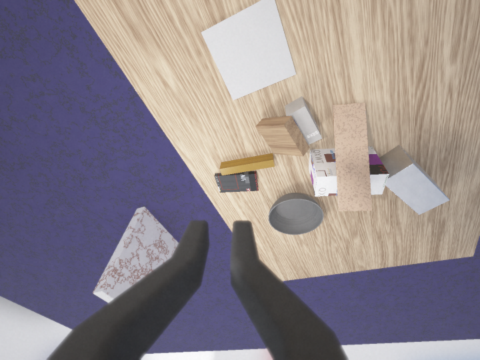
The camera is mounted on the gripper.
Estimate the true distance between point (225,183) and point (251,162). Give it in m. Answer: 0.090
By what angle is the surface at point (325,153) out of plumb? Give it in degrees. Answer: 0
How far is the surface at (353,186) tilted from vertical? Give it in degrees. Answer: 46
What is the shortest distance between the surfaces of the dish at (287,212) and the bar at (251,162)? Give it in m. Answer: 0.083
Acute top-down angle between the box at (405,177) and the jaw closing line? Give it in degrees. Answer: 39
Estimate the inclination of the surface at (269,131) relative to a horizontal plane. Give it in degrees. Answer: 42
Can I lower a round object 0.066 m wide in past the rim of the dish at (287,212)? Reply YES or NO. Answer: YES
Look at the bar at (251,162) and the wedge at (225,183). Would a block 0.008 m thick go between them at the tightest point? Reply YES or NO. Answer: YES
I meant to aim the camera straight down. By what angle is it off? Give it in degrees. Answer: 41
